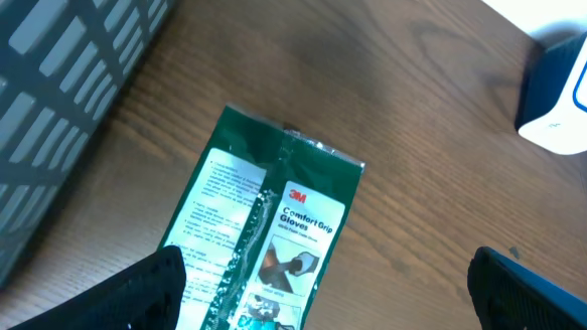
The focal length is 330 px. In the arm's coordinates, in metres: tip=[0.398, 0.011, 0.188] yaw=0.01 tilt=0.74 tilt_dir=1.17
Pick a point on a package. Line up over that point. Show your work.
Package: pixel (263, 210)
Spot straight below the gripper: (245, 234)
Offset right in the image ≈ 0.013 m
Offset up in the image ≈ 0.019 m
Image right, in the arm's axes = (cos(yaw), sin(yaw)) = (cos(0.01), sin(0.01)) = (1.000, 0.010)
Image up, in the arm's axes = (-sin(yaw), cos(yaw)) = (-0.010, 1.000)
Move = offset right · image right + offset up · image up = 0.013 · (1.000, 0.010) + 0.019 · (-0.010, 1.000) = (0.013, 0.019) m
Target = tip + move = (0.398, 0.011) + (0.013, 0.019) = (0.411, 0.030) m
Length of the move = √(0.013² + 0.019²) = 0.023 m
Lined up already (within 0.02 m)? 0.023 ≥ 0.02, so no
